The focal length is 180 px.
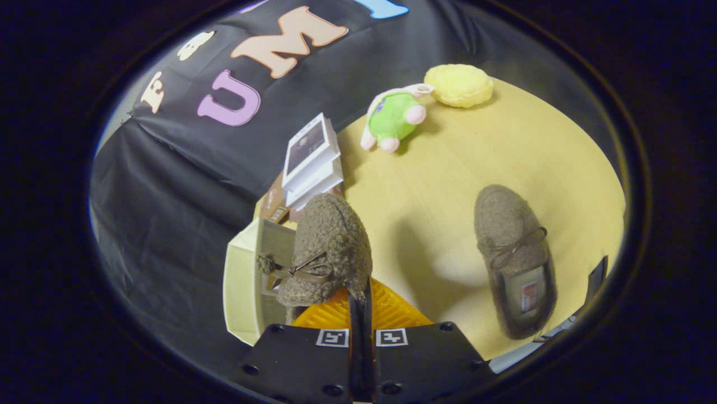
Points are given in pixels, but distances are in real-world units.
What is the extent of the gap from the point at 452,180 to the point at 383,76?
1.975 ft

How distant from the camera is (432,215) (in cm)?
29.6

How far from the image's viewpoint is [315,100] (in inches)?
24.38

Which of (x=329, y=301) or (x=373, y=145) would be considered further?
(x=373, y=145)

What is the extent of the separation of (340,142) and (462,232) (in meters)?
0.479

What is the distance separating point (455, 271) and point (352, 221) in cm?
20.0

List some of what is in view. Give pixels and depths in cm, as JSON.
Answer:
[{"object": "cream storage box", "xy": [240, 280], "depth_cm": 34.0}, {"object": "yellow round cushion", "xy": [459, 84], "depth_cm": 26.4}, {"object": "green plush toy", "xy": [395, 118], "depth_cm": 32.5}, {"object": "brown fuzzy shoe", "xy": [330, 241], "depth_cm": 12.6}, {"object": "wooden table", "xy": [448, 168], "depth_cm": 30.9}]

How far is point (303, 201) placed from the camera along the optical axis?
0.446 meters

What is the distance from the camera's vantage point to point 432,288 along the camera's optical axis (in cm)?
24.7

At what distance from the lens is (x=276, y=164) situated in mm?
895

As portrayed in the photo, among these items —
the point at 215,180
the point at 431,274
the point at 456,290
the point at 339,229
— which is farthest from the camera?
the point at 215,180

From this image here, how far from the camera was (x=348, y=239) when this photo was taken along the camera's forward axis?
12.9 centimetres

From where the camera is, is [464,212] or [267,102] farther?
[267,102]

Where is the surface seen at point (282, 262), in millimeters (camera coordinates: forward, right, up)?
(277, -135, -102)

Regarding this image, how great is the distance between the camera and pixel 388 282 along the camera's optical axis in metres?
0.294

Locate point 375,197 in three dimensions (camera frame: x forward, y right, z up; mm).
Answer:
(386, 26, 29)

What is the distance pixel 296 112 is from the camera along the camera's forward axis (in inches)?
25.90

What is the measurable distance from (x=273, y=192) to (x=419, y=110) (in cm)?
52.6
